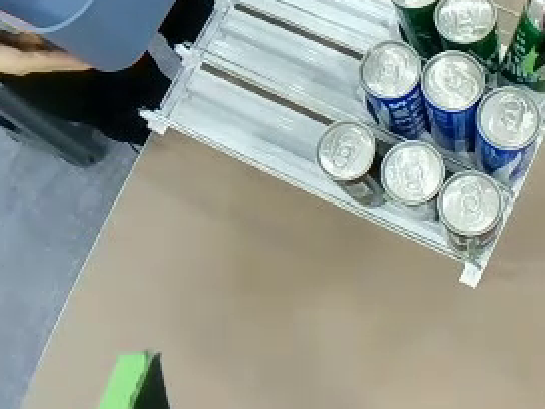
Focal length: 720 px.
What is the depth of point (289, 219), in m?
0.710
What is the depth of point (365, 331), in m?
0.670
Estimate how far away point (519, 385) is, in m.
0.634
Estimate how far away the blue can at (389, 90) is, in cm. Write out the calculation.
True size: about 4.4 cm
Edges: (365, 93), (419, 88)
Apparent size = sqrt((419 - 365)^2 + (93 - 88)^2) = 54 px
Distance from the camera = focal length * true size / apparent size = 720 * 4.4 / 54 = 58.7 cm
